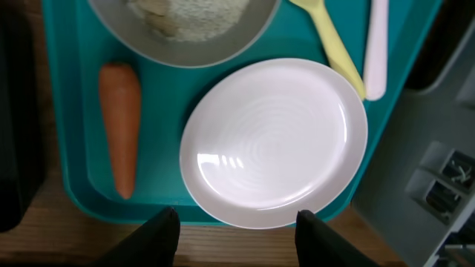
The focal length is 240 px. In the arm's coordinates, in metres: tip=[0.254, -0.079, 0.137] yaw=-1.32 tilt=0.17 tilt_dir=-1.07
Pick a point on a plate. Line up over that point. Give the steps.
Plate: at (274, 141)
Spot straight below the gripper: (212, 111)
Gap right in the picture ≈ 0.062 m
Gap up in the picture ≈ -0.036 m
Picture right, in the arm's axes = (cos(yaw), sin(yaw)) = (cos(-1.32), sin(-1.32)) = (0.248, -0.969)
Picture up, in the arm's axes = (-sin(yaw), cos(yaw)) = (0.969, 0.248)
Move = gap right * picture right + gap up * picture up = 0.062 * (0.248, -0.969) + (-0.036) * (0.969, 0.248) = (-0.020, -0.069) m
Target = tip + move = (0.254, -0.079) + (-0.020, -0.069) = (0.234, -0.148) m
Distance to move = sqrt((-0.020)^2 + (-0.069)^2) = 0.072 m
Already lined up (within 0.02 m)? 0.072 >= 0.02, so no
